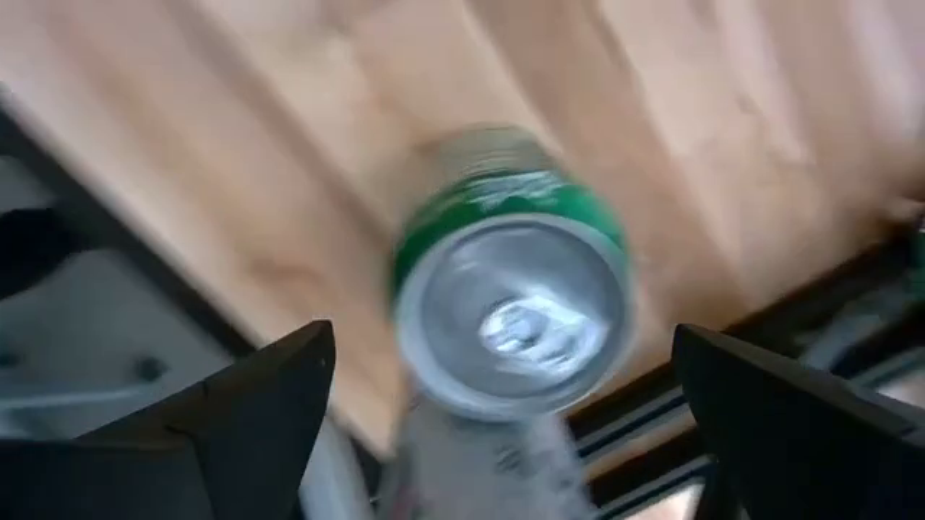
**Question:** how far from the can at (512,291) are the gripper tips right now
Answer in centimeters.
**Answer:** 1.3 centimeters.

